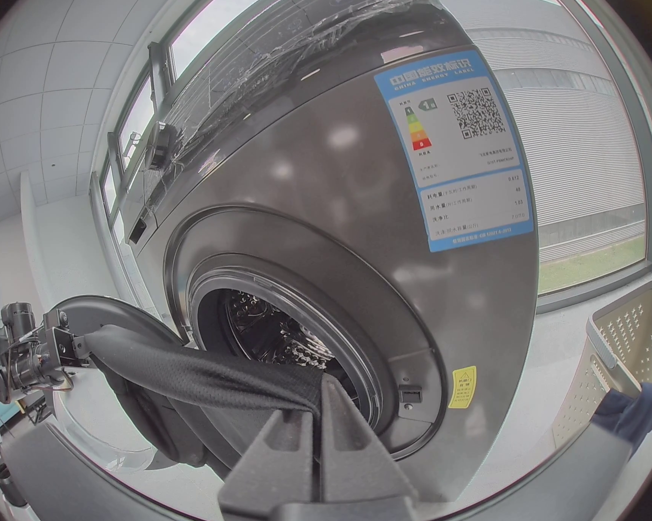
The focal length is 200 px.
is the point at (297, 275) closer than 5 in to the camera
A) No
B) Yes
A)
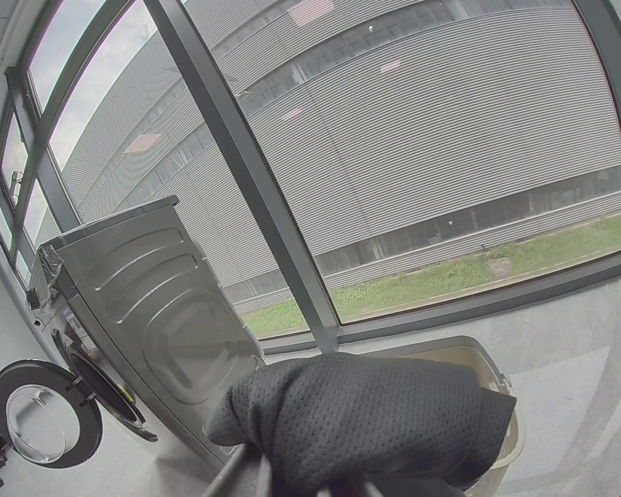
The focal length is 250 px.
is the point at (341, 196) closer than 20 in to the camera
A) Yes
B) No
B)
